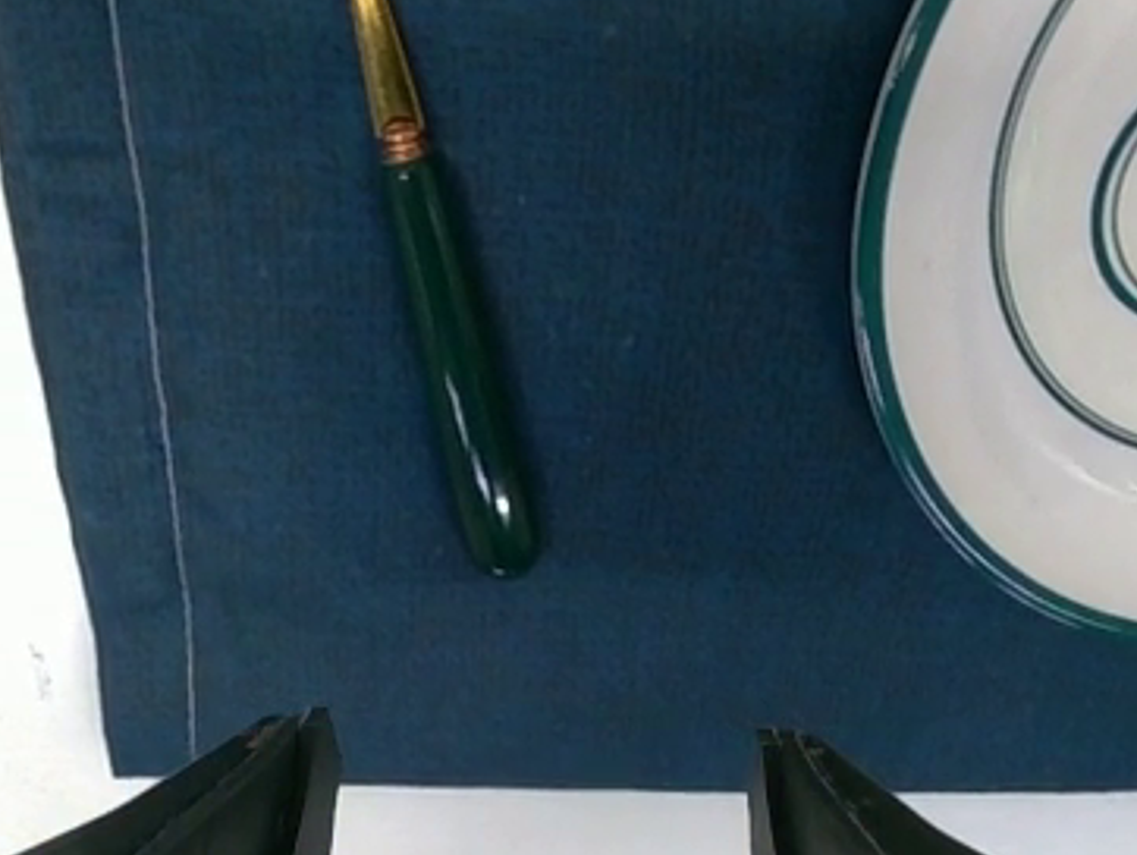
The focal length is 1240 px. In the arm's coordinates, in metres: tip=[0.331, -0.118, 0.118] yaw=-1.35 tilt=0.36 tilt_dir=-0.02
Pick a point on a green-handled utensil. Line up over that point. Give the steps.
Green-handled utensil: at (453, 334)
Where the gripper would land: (509, 437)
Error right in the picture ~ -0.010 m
Error up in the picture ~ 0.021 m
Picture right, in the arm's axes = (cos(yaw), sin(yaw)) = (cos(-1.35), sin(-1.35)) = (0.219, -0.976)
Picture up, in the arm's axes = (-sin(yaw), cos(yaw)) = (0.976, 0.219)
Move = error right * picture right + error up * picture up = -0.010 * (0.219, -0.976) + 0.021 * (0.976, 0.219) = (0.018, 0.014) m
Target = tip + move = (0.331, -0.118) + (0.018, 0.014) = (0.349, -0.104) m
Distance to move = sqrt(0.018**2 + 0.014**2) = 0.023 m
Lined up to begin with (within 0.02 m)? 0.023 >= 0.02, so no
